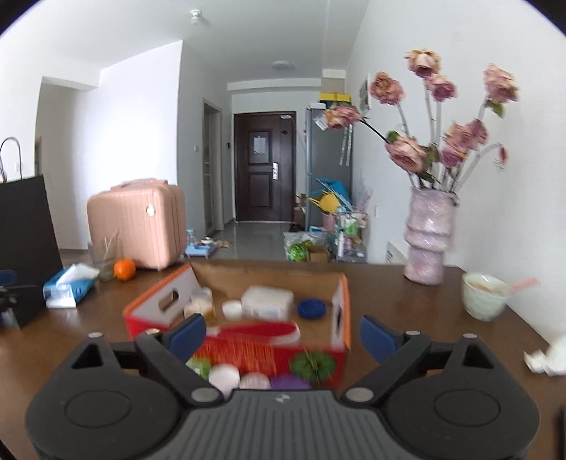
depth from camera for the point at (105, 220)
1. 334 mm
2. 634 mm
2. 634 mm
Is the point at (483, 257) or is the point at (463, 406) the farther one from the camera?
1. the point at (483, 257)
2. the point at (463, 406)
1. the point at (483, 257)
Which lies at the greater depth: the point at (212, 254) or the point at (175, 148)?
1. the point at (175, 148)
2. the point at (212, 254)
2. the point at (212, 254)
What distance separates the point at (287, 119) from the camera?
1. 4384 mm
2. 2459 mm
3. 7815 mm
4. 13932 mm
1. 4384 mm
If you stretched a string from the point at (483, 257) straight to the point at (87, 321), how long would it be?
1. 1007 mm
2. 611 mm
1. 1007 mm
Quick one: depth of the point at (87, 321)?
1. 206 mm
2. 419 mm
2. 419 mm
